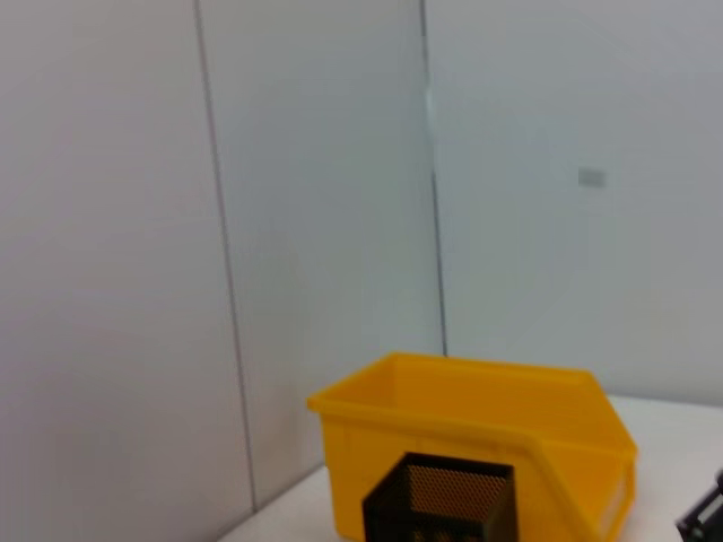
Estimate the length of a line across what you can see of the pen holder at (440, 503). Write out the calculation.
Actual size ~ 8.6 cm
Edges: (366, 497), (514, 497)
Size in pixels = 514 - 366 = 148 px
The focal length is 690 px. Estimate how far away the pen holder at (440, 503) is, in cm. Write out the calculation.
Distance from the camera = focal length * actual size / size in pixels = 690 * 8.6 / 148 = 40.1 cm
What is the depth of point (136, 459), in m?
0.51
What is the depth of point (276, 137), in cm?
63.4
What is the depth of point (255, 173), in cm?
61.2
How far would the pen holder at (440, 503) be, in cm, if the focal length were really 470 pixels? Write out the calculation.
Distance from the camera = focal length * actual size / size in pixels = 470 * 8.6 / 148 = 27.3 cm
